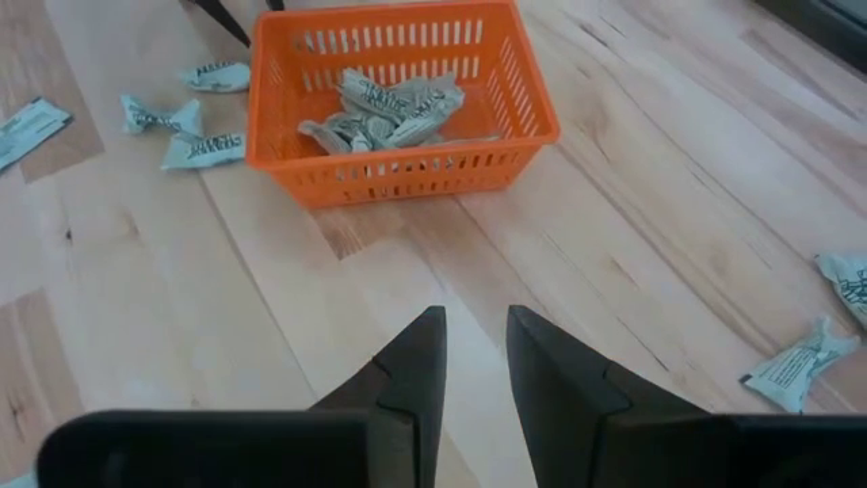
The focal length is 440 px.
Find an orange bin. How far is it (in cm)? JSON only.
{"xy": [413, 39], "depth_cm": 27.6}
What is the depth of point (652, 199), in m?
0.272
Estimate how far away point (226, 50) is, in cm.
31.9
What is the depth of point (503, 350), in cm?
22.7
